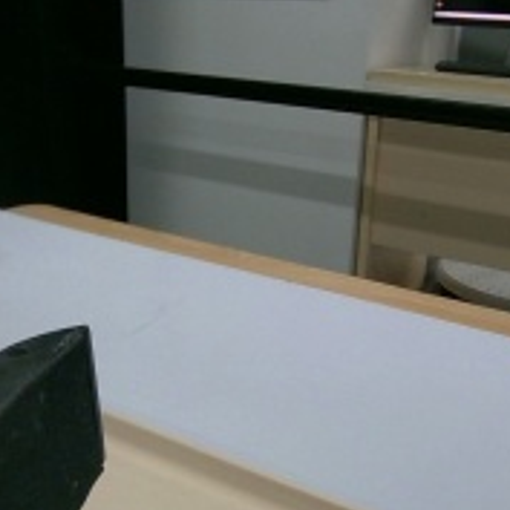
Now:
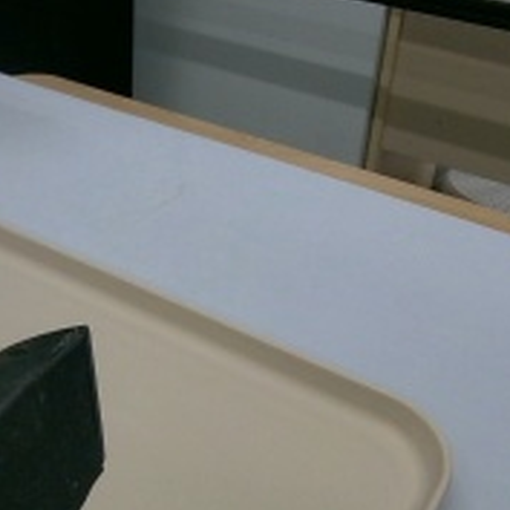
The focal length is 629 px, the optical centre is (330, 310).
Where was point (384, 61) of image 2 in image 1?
[367, 163]
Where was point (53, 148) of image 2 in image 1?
[40, 279]
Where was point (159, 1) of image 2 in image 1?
[153, 124]
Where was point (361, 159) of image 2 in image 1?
[352, 259]
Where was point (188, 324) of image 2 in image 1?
[160, 449]
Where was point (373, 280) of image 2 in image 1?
[345, 388]
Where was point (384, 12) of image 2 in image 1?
[362, 120]
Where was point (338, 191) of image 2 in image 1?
[314, 300]
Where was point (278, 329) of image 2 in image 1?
[250, 447]
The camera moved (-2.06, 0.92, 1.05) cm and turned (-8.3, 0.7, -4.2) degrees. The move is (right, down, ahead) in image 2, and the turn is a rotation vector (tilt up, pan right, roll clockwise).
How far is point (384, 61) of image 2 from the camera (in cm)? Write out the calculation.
Match in image 1: (367, 163)
Lens distortion: small
Without the rotation = (367, 163) rotated by (8.3, -0.7, 4.2) degrees = (375, 66)
Parallax in x = 375 − 384 = -9 px, too small to triangulate
Depth ≈ 141.8 cm
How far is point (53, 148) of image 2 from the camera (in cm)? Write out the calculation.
Match in image 1: (40, 279)
Lens distortion: small
Without the rotation = (40, 279) rotated by (8.3, -0.7, 4.2) degrees = (31, 164)
Parallax in x = 31 − 53 = -22 px
Pixels from centre = 31 − 330 = -299 px
Depth = (focal length × move right − pixels from centre × move ahead) / parallax = (629 × (-2.06) − (-299) × 1.05) / (-22) = (-1295.74 − (-313.95)) / (-22) = -981.79 / (-22) = 44.6 cm
